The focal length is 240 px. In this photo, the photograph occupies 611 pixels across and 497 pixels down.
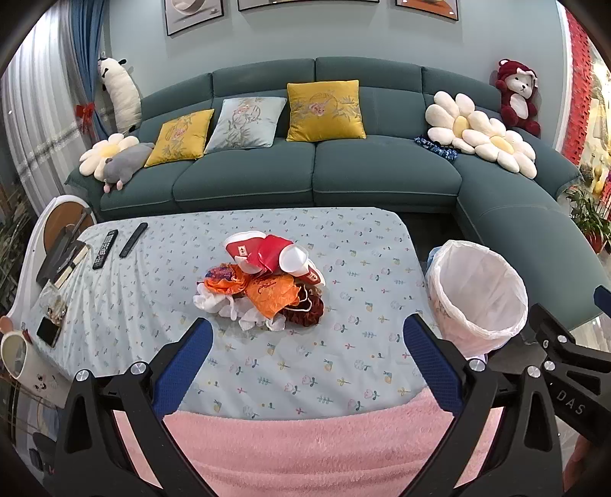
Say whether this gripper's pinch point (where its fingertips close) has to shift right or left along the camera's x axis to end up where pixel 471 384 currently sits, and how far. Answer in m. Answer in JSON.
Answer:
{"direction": "right", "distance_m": 0.059}

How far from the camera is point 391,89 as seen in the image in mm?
1191

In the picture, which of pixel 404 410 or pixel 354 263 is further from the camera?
pixel 354 263

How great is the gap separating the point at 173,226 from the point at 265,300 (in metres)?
0.477

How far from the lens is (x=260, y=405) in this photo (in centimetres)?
29.4

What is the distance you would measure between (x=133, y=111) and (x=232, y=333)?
6.854 feet

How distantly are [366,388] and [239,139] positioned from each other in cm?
124.9

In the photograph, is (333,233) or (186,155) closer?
(333,233)

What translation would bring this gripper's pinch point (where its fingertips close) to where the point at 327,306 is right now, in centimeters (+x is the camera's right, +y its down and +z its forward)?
(3.9, 7.2, 29.4)

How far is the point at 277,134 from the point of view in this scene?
1.297 meters

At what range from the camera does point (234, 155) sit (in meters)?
1.113

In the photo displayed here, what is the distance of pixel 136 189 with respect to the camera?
1060 millimetres

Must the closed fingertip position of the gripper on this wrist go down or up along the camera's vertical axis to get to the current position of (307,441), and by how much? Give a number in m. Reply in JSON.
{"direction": "down", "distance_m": 0.227}

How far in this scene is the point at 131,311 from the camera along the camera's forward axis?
42.1 cm

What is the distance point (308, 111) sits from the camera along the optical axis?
1.146 meters

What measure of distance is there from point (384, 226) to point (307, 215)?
0.207 meters

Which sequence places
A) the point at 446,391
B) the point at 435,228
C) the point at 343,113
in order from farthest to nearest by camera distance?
the point at 435,228 → the point at 343,113 → the point at 446,391

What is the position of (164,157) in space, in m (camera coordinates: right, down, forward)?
(-0.872, -0.558, 1.177)

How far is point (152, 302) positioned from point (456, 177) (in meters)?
1.227

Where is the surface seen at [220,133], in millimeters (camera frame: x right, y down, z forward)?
(-493, -658, 1174)

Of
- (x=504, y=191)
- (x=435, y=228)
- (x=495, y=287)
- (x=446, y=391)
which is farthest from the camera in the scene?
(x=435, y=228)

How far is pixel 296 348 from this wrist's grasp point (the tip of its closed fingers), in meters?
0.269

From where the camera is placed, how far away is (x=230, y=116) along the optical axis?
1168 millimetres

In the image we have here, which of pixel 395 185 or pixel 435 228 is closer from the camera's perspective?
pixel 395 185

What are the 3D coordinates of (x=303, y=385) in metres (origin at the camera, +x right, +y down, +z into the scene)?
(-0.005, 0.210, 0.317)

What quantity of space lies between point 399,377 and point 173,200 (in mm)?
1205

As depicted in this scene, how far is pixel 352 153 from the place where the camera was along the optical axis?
102.6 centimetres
